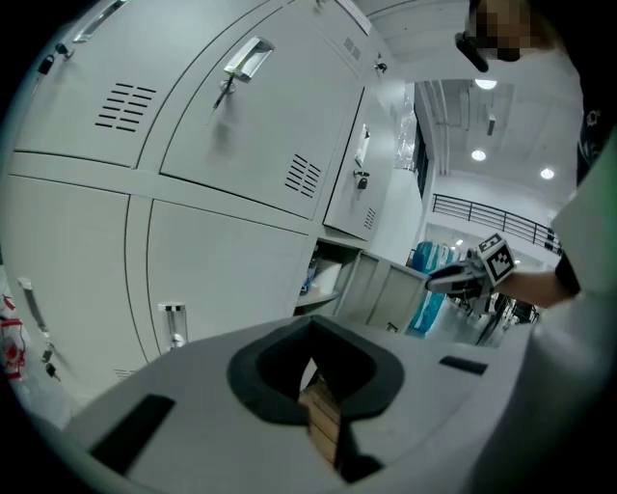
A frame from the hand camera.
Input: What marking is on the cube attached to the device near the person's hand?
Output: It has a black and white square pattern that looks like a fiducial marker.
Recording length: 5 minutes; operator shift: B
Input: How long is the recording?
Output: The recording is 5 minutes long.
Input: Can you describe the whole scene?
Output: A wide fisheye view shows a bank of pale grey lockers with handles, keys and vent slots, and one lower compartment standing open. A person at the right holds out a device with a patterned cube on it. Behind them is a bright, high-ceilinged room with round lights and a dark railing on an upper level.
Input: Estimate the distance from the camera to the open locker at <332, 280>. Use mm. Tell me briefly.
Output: Maybe 546 millimeters.
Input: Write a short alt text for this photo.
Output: A fisheye view of grey metal lockers, with a person on the right holding a gripper-like device near an open door.
